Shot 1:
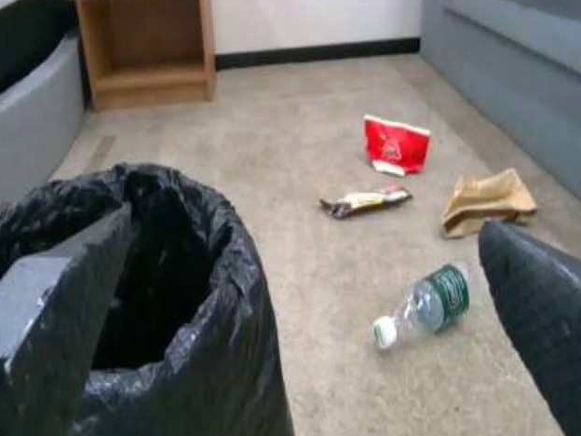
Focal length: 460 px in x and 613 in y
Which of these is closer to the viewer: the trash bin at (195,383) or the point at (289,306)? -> trash bin at (195,383)
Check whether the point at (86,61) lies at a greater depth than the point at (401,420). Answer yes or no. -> yes
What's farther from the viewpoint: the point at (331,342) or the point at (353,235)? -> point at (353,235)
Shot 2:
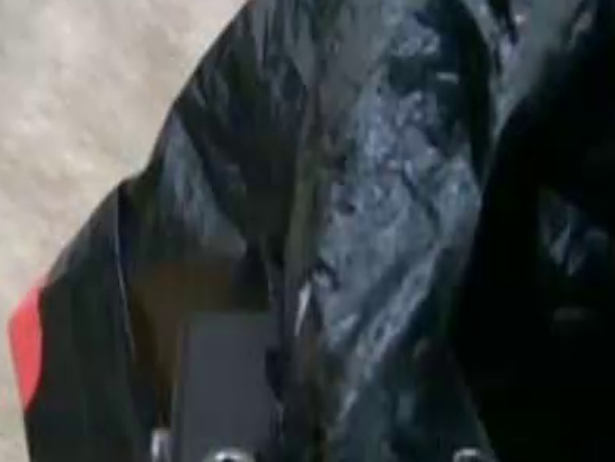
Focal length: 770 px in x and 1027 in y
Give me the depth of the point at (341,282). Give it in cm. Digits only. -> 10.2
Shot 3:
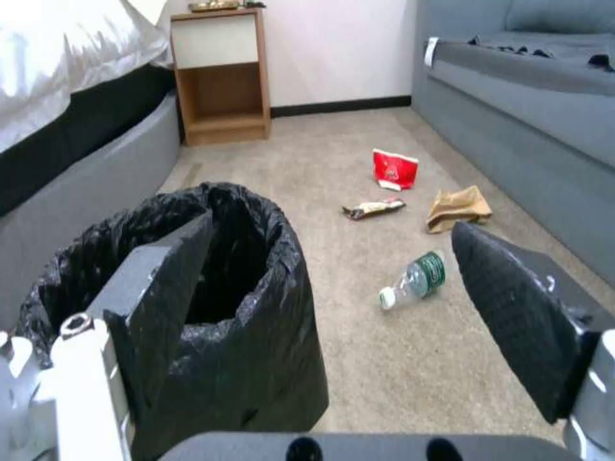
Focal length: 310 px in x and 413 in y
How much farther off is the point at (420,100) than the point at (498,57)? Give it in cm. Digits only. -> 69.3
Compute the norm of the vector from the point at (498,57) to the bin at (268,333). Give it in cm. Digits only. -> 105.4
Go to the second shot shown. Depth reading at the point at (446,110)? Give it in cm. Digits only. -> 11.2
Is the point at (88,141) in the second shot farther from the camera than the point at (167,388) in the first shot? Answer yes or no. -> yes
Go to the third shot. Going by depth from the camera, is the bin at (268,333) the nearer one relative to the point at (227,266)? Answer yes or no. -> yes
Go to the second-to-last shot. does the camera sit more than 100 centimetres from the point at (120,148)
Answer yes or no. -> no
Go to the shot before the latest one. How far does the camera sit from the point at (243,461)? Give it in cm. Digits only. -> 9.9
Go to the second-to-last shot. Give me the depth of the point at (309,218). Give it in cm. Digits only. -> 10.8
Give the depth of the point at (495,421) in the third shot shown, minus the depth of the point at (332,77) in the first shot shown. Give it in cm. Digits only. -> -120.2
